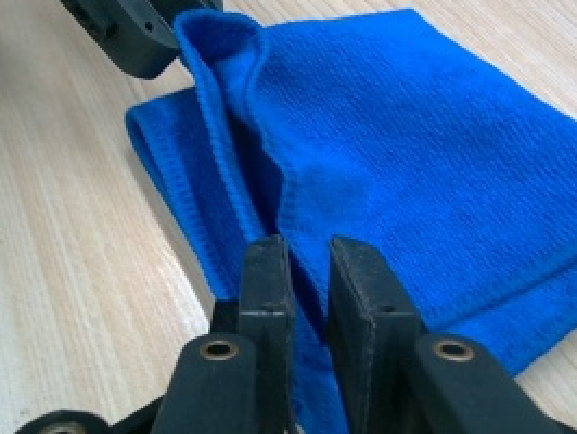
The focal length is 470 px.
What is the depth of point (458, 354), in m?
0.07
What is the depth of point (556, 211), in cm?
15.2
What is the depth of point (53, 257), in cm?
16.7
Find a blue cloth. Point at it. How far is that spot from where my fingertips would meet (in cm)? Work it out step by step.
Where the fingertips would meet: pixel (303, 272), depth ≈ 11.2 cm
Blue cloth: pixel (348, 131), depth ≈ 17.6 cm
Forward = object depth - fingertip depth = 17.6 - 11.2 = 6.4 cm
Right of the fingertips ≈ 2.2 cm
Down from the fingertips ≈ -4.9 cm
Total distance = sqrt(forward^2 + right^2 + down^2) = sqrt(6.4^2 + 2.2^2 + (-4.9)^2) = 8.4 cm
